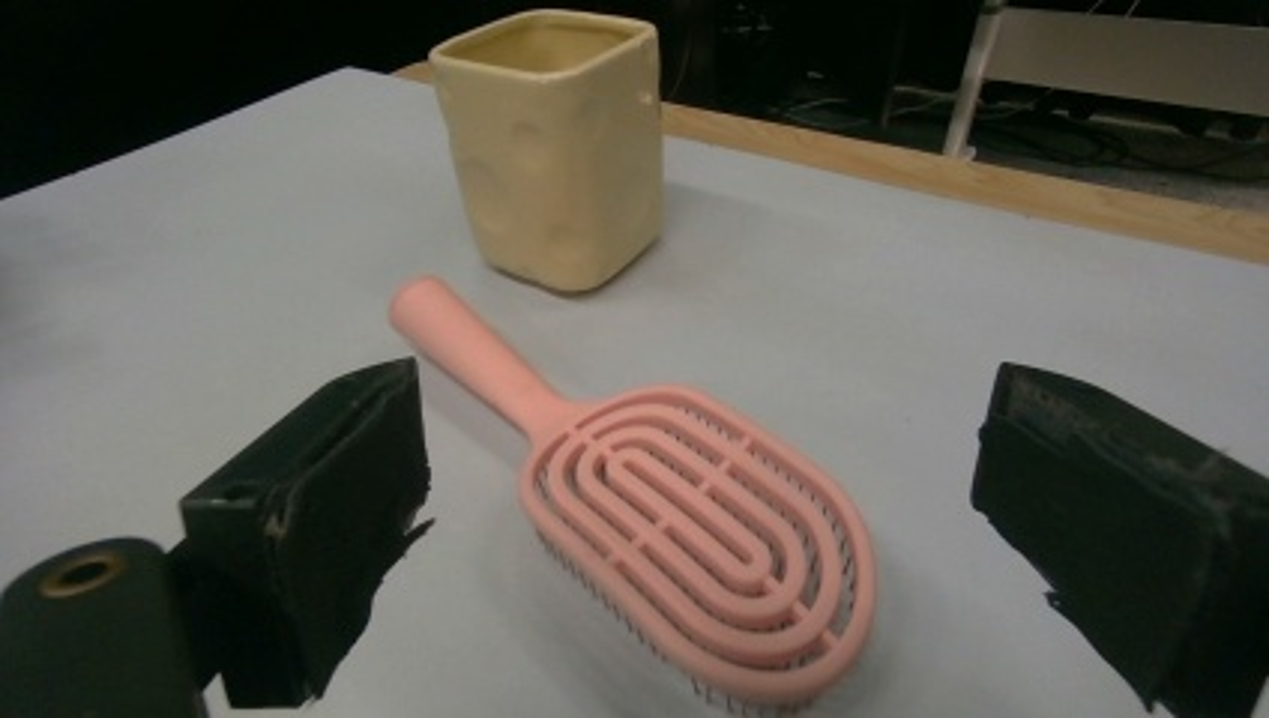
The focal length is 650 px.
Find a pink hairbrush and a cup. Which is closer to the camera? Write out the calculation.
Pink hairbrush: pixel (710, 534), depth: about 19.4 cm
Cup: pixel (549, 79), depth: about 25.0 cm
Depths: 19.4 < 25.0
Closer: pink hairbrush
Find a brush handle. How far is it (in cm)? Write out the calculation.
Pixel: (435, 318)
Endpoints: (460, 381), (499, 340)
Size in pixels = sqrt((499 - 460)^2 + (381 - 340)^2) = 57 px
True size: about 2.3 cm
Depth = focal length * true size / size in pixels = 650 * 2.3 / 57 = 26.2 cm
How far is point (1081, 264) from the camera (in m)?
0.323
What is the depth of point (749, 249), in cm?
35.1
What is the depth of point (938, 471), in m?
0.237
